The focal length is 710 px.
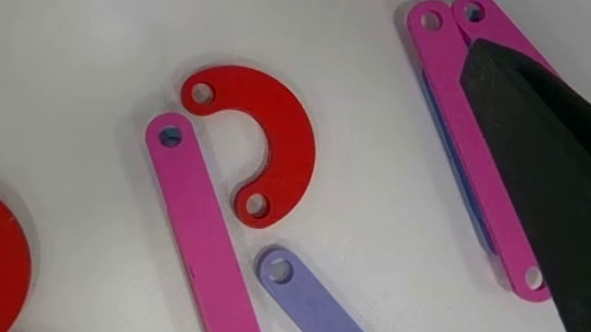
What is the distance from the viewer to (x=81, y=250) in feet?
0.909

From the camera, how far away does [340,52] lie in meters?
0.313

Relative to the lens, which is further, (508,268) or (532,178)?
(508,268)

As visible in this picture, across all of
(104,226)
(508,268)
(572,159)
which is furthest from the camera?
(508,268)

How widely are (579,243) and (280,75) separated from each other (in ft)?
0.700

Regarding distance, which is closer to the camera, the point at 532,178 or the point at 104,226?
the point at 532,178

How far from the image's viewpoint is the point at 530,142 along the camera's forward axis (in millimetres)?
111

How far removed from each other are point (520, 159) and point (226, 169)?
0.192m

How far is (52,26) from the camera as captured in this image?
0.280 m

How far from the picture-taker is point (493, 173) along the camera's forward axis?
0.316 meters

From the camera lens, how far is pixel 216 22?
0.299 metres

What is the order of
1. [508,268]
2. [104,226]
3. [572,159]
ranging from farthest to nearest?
[508,268], [104,226], [572,159]

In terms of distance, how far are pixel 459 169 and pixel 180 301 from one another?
129mm

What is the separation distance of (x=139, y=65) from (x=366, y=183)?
0.107 meters

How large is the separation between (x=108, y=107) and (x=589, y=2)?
0.222m

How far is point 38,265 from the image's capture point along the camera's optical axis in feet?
0.892

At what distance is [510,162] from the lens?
0.387 ft

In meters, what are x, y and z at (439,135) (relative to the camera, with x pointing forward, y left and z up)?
(0.322, -0.059, 0.014)

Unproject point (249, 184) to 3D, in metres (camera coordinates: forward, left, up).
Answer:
(0.294, 0.020, -0.007)

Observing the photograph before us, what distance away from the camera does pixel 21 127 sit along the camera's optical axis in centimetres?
27.4

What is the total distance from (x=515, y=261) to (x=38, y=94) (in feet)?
0.674

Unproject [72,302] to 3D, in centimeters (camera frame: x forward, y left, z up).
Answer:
(27.5, 8.8, -5.5)
